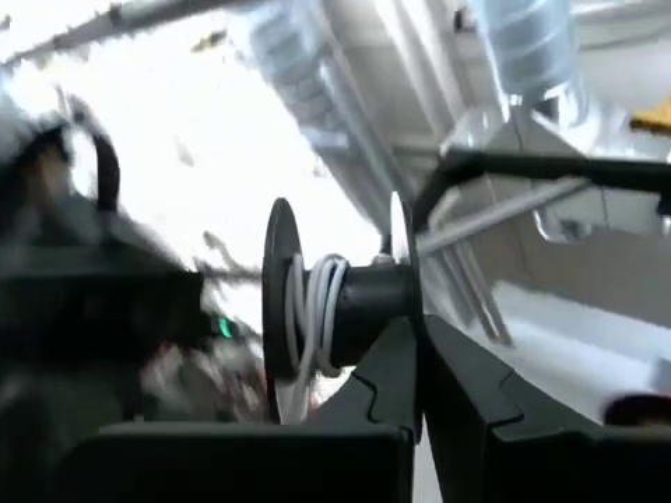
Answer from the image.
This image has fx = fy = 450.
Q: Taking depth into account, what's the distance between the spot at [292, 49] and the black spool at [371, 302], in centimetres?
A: 275.9
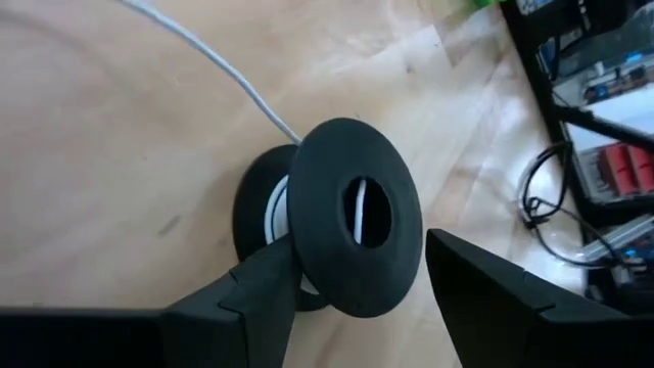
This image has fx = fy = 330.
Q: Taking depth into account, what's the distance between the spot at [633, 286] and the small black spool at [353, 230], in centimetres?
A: 85.3
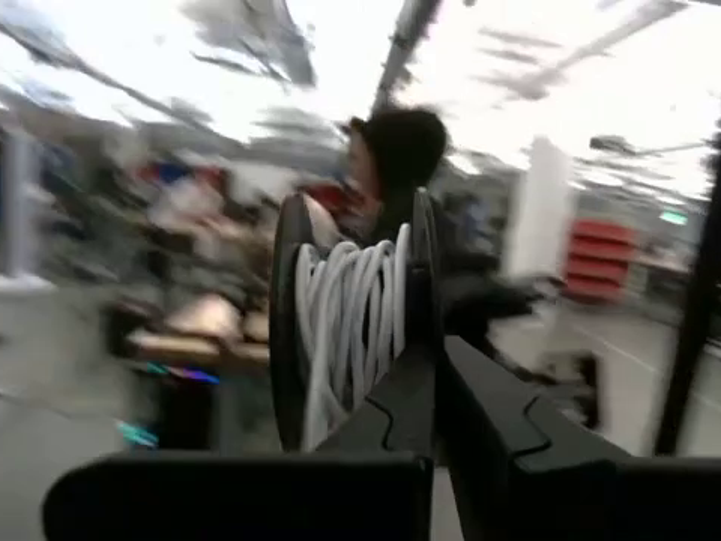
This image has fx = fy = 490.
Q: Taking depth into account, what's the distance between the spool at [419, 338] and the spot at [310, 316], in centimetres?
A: 3.3
